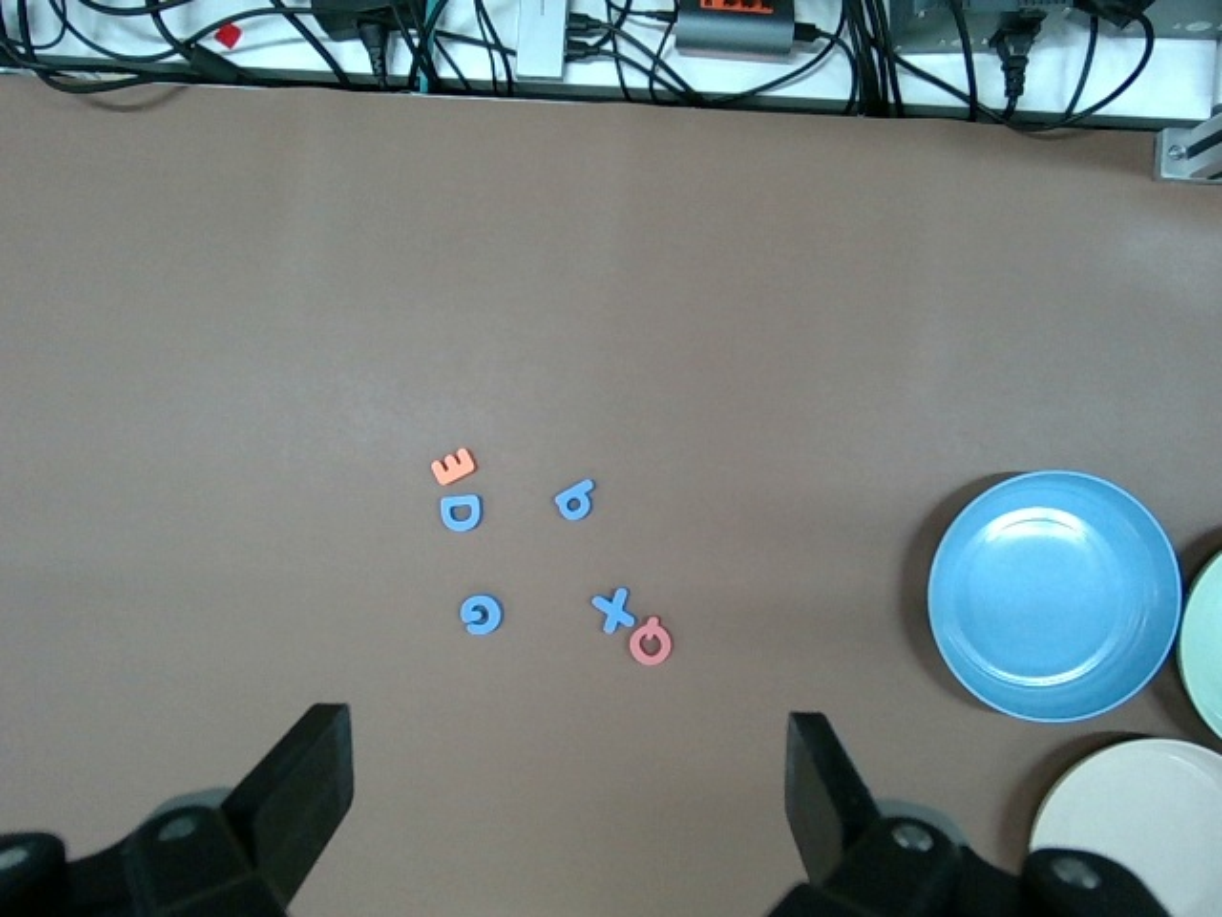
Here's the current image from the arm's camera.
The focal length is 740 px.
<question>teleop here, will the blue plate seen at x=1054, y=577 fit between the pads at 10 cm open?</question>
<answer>no</answer>
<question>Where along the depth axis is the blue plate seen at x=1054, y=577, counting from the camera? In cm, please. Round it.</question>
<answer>59 cm, roughly.</answer>
